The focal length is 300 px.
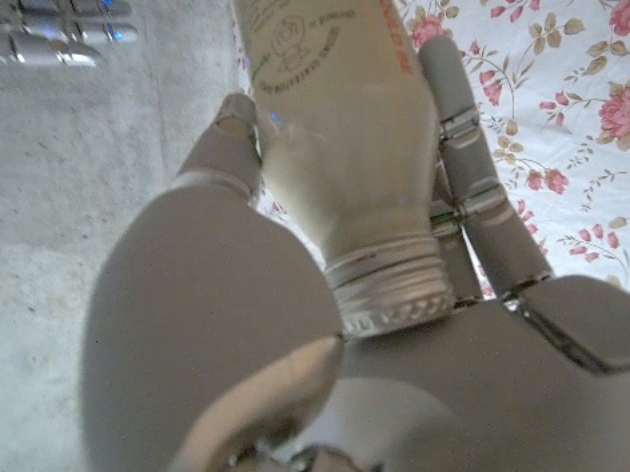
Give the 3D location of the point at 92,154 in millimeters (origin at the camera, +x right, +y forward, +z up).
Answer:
(-524, 763, 178)

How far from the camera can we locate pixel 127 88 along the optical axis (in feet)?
2.551

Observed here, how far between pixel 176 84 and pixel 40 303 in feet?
1.998

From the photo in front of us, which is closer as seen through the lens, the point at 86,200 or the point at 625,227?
the point at 625,227

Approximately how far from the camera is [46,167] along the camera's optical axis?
704 mm

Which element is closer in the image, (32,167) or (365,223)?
(365,223)

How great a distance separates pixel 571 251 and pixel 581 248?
0.044 feet

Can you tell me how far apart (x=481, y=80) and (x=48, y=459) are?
1.410 meters

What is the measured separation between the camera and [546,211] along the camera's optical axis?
0.489m

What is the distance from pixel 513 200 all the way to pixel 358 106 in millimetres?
565

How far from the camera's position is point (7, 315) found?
0.733 m

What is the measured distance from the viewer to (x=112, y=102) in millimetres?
762

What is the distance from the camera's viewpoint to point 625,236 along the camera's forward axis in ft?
1.407

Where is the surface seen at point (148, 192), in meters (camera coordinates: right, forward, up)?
(-0.468, 0.895, 0.112)

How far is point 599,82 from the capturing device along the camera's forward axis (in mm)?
409

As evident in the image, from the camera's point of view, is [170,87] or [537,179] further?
[170,87]

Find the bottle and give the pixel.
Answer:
(341, 131)

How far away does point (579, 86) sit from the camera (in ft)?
1.393
